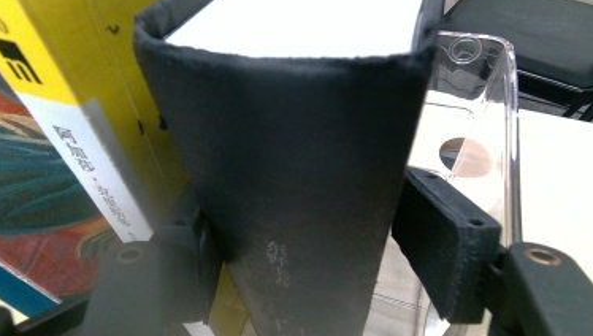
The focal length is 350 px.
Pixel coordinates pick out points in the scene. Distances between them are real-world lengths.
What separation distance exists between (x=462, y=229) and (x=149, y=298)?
6.0cm

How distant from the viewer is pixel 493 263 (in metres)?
0.073

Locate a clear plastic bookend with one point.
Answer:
(478, 100)

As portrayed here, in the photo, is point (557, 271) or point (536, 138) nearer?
point (557, 271)

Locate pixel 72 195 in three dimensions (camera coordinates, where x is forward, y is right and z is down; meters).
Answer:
(0.118, -0.080, 0.010)

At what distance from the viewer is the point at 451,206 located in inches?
3.09

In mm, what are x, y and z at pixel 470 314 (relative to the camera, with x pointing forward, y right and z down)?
(77, 38, 32)

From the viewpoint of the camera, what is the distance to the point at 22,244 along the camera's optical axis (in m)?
0.108

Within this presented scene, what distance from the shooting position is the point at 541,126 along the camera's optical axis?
0.335 metres

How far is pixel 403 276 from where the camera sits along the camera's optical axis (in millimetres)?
241

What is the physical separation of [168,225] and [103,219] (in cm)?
7.9

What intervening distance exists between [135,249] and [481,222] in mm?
71

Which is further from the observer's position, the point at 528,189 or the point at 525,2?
the point at 525,2

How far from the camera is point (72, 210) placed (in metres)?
0.120

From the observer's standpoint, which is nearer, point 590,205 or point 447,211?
point 447,211

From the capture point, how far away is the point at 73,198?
0.119 meters

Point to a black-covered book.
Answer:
(303, 164)

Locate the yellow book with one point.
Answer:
(65, 68)

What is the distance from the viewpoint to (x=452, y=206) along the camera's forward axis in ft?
0.258
